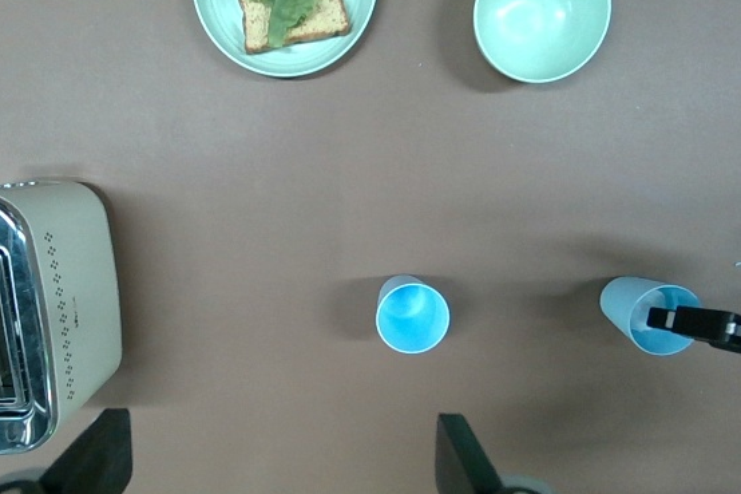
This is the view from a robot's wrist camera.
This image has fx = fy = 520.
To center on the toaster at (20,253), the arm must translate left.
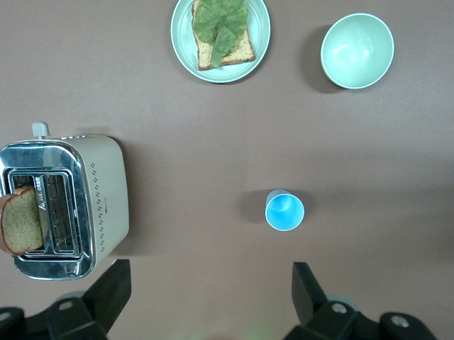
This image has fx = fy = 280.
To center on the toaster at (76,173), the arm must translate left.
